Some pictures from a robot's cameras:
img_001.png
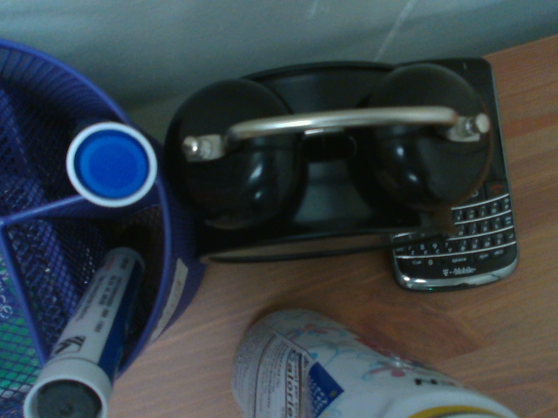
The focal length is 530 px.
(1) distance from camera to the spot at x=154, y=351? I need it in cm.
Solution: 26.3 cm
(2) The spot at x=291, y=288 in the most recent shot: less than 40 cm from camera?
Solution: yes
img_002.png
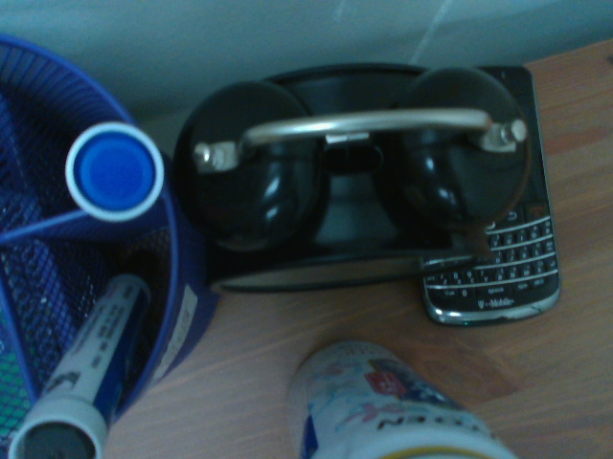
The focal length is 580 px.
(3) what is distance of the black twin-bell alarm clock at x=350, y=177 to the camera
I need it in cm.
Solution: 15.1 cm
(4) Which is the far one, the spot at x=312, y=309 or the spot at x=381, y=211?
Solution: the spot at x=312, y=309
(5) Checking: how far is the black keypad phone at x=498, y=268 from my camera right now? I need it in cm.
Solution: 25.9 cm
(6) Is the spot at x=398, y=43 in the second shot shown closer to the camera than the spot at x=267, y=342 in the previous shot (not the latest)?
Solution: no
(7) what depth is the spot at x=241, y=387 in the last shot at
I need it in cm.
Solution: 26.3 cm
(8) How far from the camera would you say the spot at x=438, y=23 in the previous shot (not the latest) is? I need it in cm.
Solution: 31.1 cm
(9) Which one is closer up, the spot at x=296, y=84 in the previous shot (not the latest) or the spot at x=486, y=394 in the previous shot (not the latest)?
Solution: the spot at x=296, y=84 in the previous shot (not the latest)
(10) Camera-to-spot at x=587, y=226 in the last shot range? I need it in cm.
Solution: 27.8 cm
